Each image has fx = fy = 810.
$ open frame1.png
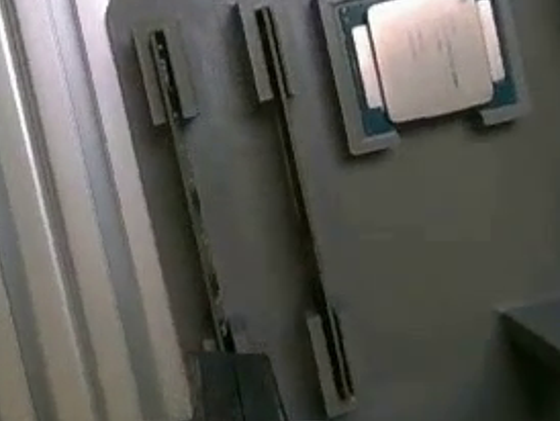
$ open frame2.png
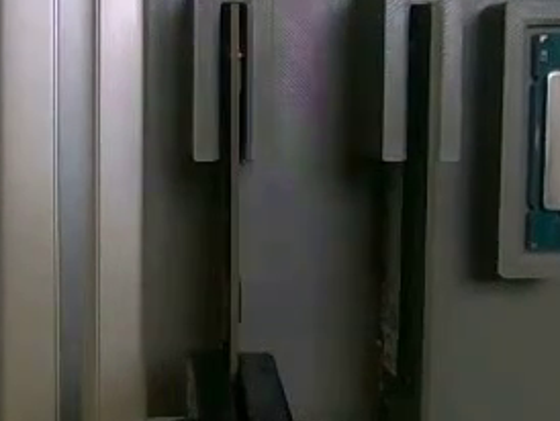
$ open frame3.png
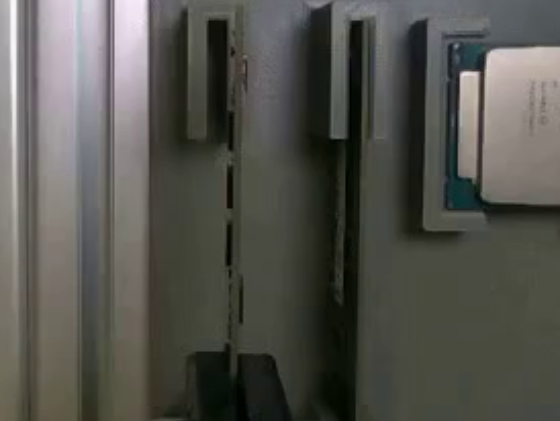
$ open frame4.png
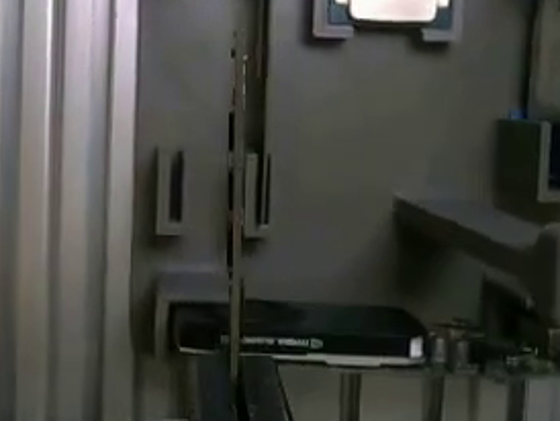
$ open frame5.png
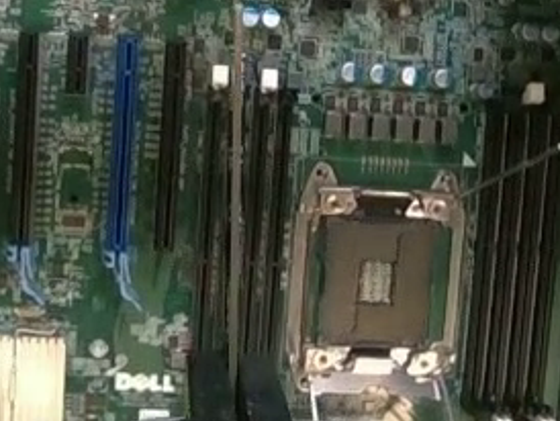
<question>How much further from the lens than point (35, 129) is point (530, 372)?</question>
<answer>62 millimetres</answer>
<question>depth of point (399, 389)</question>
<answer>380 millimetres</answer>
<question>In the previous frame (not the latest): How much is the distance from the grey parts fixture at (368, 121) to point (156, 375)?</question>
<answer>148 millimetres</answer>
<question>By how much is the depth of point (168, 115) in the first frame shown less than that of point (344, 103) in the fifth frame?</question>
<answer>99 millimetres</answer>
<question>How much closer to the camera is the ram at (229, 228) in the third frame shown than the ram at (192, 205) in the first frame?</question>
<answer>52 millimetres</answer>
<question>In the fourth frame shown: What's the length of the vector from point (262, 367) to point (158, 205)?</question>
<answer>193 millimetres</answer>
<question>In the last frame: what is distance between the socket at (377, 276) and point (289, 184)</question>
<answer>58 millimetres</answer>
